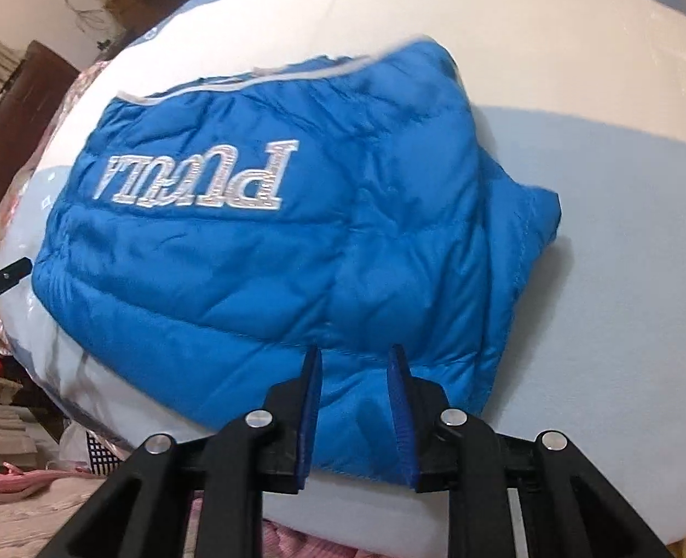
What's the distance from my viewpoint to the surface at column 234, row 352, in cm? roughly 17.0 cm
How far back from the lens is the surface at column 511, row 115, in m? roughly 0.203 m
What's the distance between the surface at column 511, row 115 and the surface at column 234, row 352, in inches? roughly 9.7 in
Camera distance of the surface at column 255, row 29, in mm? roughly 346 mm
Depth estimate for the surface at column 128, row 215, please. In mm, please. roughly 220 mm
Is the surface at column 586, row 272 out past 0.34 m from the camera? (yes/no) no
